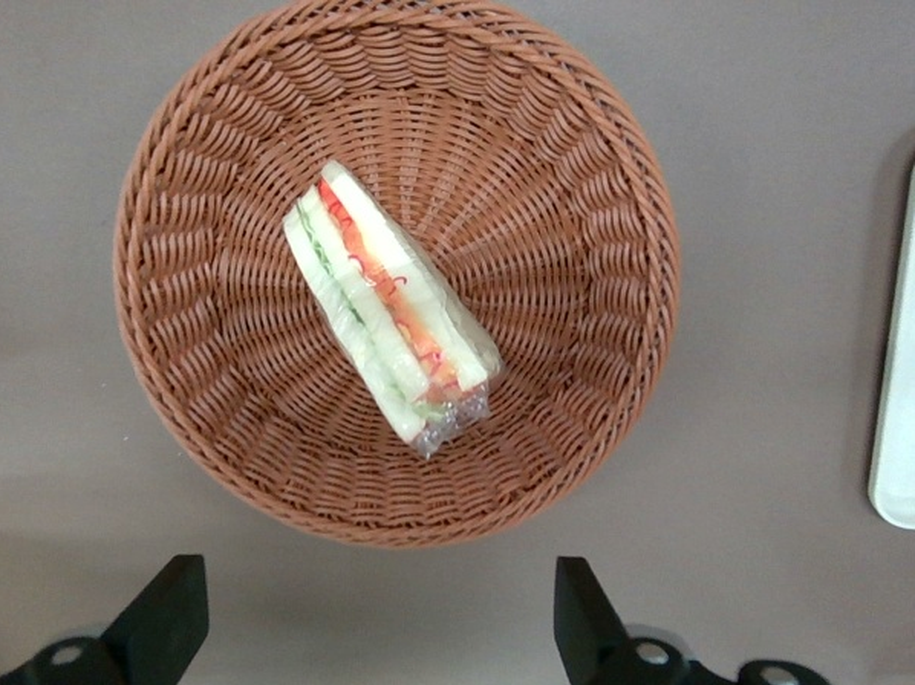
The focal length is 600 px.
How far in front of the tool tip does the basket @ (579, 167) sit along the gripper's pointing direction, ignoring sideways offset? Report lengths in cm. 17
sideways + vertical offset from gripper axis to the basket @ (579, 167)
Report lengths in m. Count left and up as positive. (-0.09, 0.14)
